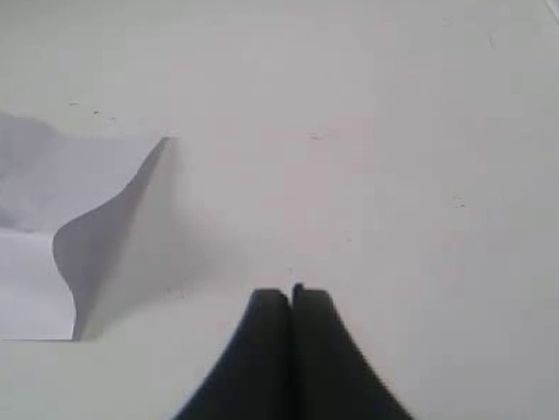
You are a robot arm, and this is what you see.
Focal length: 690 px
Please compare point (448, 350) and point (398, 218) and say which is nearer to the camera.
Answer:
Point (448, 350)
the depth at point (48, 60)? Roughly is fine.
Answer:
41 centimeters
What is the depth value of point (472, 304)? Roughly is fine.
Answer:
27 centimeters
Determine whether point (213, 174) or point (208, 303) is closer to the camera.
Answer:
Point (208, 303)
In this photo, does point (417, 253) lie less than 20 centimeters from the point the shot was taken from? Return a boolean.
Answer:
False
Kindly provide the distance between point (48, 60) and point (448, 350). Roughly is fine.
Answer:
28 centimeters
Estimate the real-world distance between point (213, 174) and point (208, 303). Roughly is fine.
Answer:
7 centimeters
